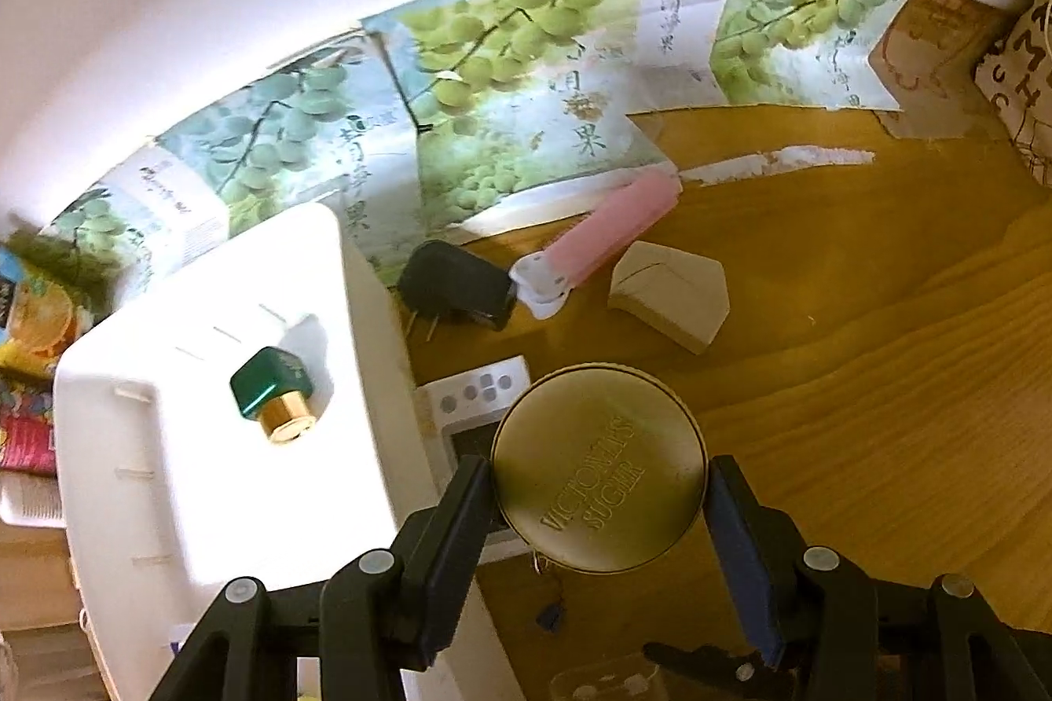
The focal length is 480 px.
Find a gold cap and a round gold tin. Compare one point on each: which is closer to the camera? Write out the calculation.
Gold cap: at (287, 419), depth ≈ 20.8 cm
Round gold tin: at (602, 446), depth ≈ 10.9 cm
Depths: 10.9 < 20.8
Closer to the camera: round gold tin
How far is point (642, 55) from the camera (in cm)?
28.1
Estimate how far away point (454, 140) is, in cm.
28.3
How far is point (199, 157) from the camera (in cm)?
21.7
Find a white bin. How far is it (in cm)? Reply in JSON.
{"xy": [200, 486], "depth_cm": 22.1}
